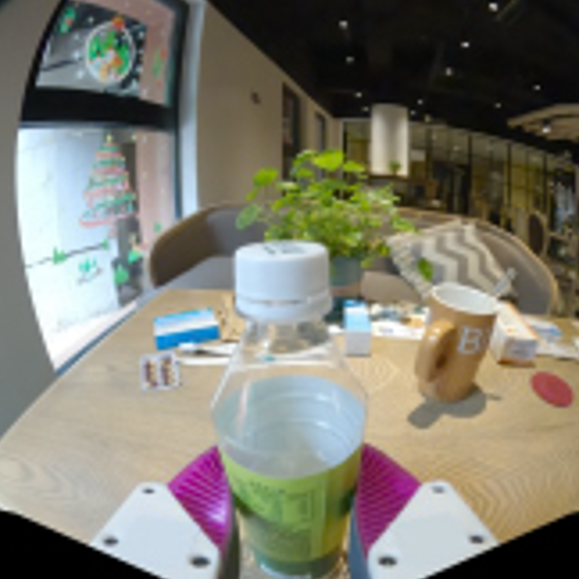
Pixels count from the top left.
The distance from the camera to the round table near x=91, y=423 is 29.0 centimeters.
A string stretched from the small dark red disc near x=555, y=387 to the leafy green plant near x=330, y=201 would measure 48.4 centimeters.
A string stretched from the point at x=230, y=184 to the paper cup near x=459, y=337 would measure 221.0 centimeters.
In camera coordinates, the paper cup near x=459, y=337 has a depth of 29.8 centimeters.
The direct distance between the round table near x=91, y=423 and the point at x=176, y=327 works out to 21.1 centimeters.
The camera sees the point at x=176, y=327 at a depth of 46.8 centimeters.
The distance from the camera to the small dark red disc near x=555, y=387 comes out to 32.9 centimeters.
